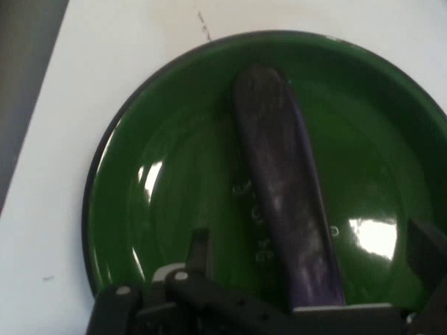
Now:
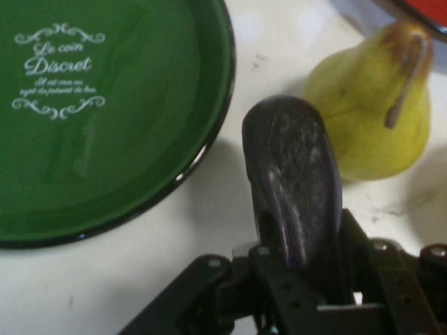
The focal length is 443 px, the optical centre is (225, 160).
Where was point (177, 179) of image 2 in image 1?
out of view
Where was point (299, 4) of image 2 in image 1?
out of view
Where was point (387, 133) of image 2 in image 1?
out of view
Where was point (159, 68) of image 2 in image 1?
[378, 179]
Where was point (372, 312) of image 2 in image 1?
on the gripper
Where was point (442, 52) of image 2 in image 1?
out of view
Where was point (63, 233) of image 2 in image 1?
out of view
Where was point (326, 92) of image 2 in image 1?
out of view
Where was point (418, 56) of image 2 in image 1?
out of view
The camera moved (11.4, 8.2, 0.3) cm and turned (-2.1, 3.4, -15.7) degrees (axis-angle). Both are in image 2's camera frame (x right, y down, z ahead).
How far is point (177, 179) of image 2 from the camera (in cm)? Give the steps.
Same point in image 1: out of view, so can't triangulate
Depth by eye ≈ 23.4 cm
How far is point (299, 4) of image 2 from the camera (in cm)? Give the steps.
Same point in image 1: out of view, so can't triangulate
Depth by eye ≈ 31.2 cm
